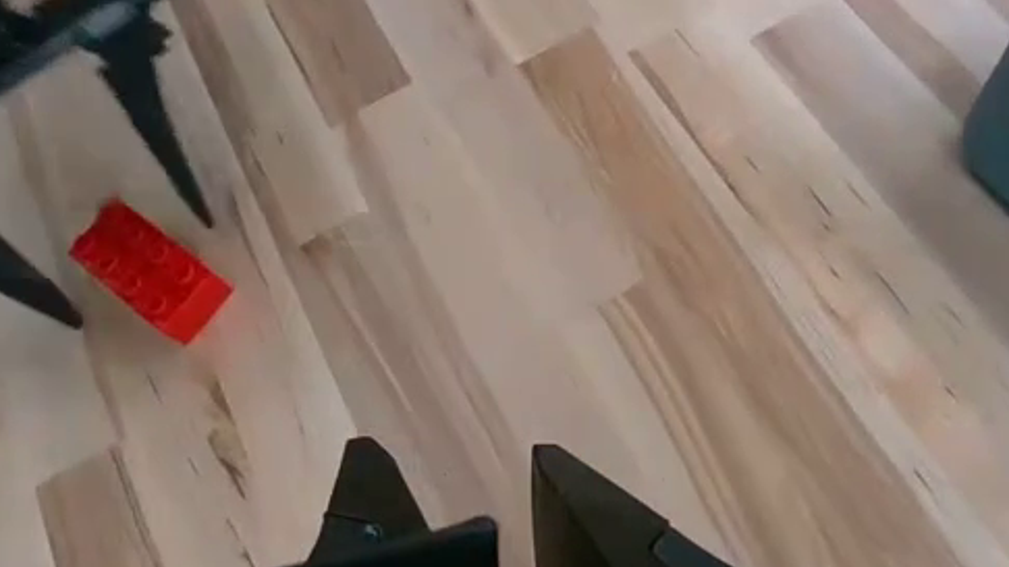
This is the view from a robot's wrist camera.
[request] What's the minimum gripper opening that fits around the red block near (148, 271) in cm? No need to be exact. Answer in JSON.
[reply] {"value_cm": 3}
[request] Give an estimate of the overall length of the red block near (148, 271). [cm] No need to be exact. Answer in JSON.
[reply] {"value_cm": 6}
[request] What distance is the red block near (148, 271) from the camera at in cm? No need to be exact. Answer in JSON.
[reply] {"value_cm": 27}
